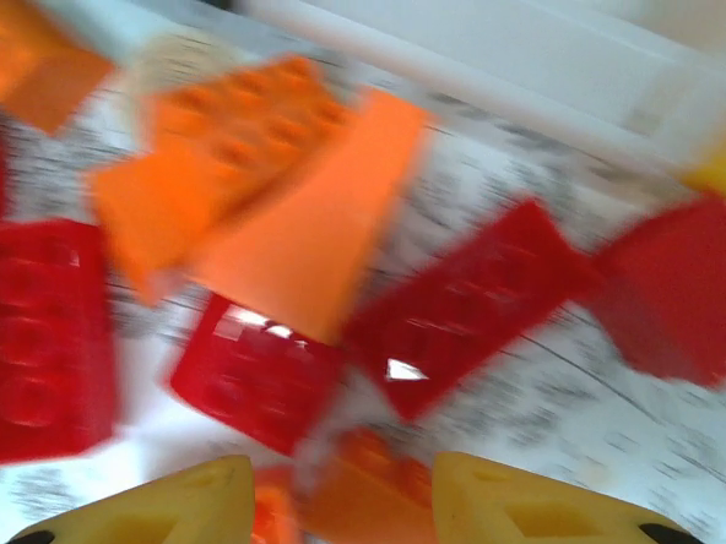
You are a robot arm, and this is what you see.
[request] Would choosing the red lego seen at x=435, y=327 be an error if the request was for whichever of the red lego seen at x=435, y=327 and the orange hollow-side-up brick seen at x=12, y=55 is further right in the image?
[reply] no
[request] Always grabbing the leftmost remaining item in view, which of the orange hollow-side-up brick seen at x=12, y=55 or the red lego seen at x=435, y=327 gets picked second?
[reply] the red lego
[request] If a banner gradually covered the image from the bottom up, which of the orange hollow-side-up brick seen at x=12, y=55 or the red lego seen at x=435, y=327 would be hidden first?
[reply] the red lego
